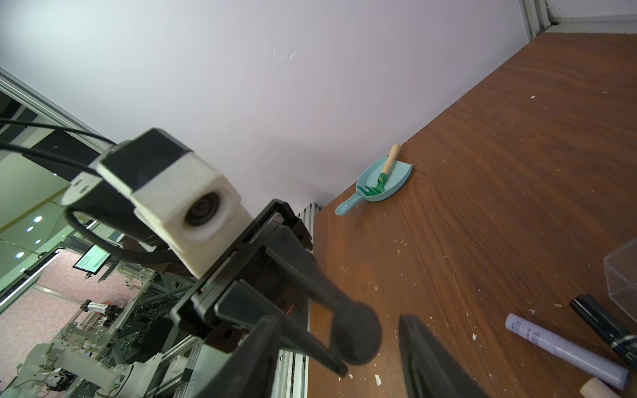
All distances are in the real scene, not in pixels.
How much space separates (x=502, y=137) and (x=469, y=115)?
0.124m

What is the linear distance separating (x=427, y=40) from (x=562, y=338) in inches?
22.23

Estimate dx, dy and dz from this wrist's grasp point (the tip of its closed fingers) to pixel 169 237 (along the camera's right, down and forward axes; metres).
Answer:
(-0.074, -0.034, 0.007)

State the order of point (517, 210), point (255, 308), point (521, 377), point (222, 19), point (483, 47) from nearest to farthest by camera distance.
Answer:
point (255, 308) → point (521, 377) → point (517, 210) → point (222, 19) → point (483, 47)

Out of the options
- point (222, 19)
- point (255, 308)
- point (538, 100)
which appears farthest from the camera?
point (222, 19)

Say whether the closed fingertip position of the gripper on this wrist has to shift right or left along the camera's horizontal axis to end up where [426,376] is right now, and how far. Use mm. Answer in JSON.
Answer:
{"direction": "right", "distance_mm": 27}

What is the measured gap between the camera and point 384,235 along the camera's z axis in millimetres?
474

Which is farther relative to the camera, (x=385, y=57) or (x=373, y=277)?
(x=385, y=57)

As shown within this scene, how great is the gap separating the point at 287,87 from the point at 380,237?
16.06 inches

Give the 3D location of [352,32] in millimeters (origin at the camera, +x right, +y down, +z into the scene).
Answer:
(53, -353, 507)

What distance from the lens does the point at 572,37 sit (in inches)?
17.19

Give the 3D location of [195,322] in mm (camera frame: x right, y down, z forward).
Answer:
(-89, 77, 148)

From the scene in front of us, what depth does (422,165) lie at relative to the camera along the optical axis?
526 millimetres

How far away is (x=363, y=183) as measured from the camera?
2.098ft

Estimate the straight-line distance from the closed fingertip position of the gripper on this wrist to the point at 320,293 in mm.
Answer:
44

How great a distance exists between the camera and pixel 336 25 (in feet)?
1.631

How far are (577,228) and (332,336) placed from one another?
12.85 inches

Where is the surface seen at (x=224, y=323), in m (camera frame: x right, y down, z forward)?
(-0.073, 0.082, 0.156)

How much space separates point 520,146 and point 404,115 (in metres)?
0.289

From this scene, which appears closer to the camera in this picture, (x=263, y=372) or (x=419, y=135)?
(x=263, y=372)

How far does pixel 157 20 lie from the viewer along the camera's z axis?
0.469m

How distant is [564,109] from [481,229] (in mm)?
235

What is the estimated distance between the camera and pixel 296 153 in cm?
65.5

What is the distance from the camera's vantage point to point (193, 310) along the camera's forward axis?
14.7 centimetres

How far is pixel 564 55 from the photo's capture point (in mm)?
423

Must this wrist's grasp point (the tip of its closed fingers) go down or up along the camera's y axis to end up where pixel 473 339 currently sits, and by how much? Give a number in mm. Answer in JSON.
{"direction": "down", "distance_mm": 110}

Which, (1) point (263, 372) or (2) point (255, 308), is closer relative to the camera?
(1) point (263, 372)
